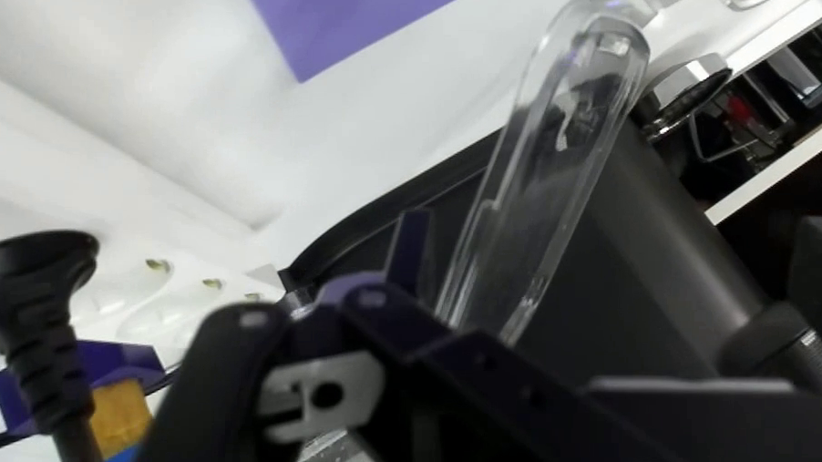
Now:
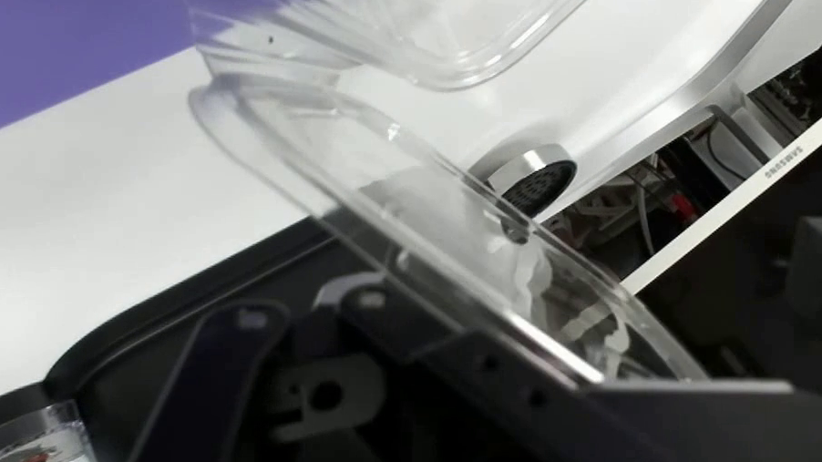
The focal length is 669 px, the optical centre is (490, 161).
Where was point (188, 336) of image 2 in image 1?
[405, 231]
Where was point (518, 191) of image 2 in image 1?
[679, 100]
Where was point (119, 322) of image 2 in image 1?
[354, 218]
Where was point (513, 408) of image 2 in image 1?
on the gripper
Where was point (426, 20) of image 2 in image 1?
out of view
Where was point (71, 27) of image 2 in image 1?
out of view
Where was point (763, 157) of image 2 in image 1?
out of view
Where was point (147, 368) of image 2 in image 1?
[373, 259]
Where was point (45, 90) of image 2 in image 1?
[397, 16]
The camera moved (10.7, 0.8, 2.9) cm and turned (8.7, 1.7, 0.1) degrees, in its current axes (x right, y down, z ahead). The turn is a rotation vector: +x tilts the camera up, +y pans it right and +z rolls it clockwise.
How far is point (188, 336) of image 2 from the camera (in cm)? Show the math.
In image 1: (405, 231)
Lens distortion: small
With the camera's turn undone = (405, 231) rotated by (-8.7, -1.7, -0.1) degrees = (382, 337)
Shift in x = 382 − 188 = 194 px
Pixels from centre = 382 − 490 = -108 px
Depth = (focal length × move right − pixels from centre × move ahead) ÷ shift = (669 × 10.7 − (-108) × 2.9) ÷ 194 = (7158.3 − (-313.2)) ÷ 194 = 7471.5 ÷ 194 = 38.5 cm
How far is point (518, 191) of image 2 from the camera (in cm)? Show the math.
In image 1: (679, 100)
Lens distortion: small
With the camera's turn undone = (679, 100) rotated by (-8.7, -1.7, -0.1) degrees = (657, 202)
Shift in x = 657 − 518 = 139 px
Pixels from centre = 657 − 490 = 167 px
Depth = (focal length × move right − pixels from centre × move ahead) ÷ shift = (669 × 10.7 − 167 × 2.9) ÷ 139 = (7158.3 − 484.3) ÷ 139 = 6674 ÷ 139 = 48.0 cm
